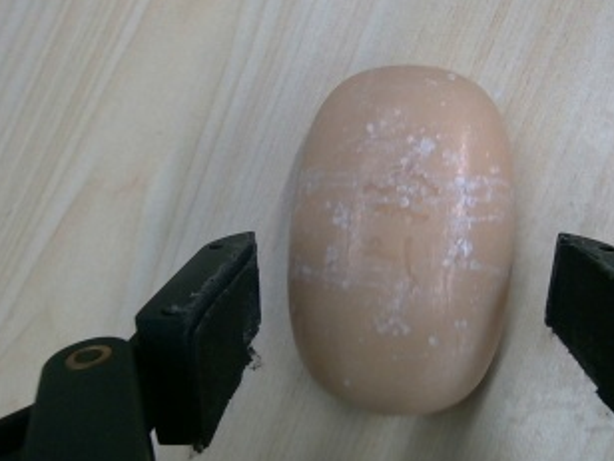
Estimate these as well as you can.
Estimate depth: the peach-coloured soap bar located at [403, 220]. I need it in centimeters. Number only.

10.3

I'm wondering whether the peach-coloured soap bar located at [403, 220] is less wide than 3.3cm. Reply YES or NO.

NO

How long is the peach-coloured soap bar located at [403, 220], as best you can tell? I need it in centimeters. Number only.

8.9

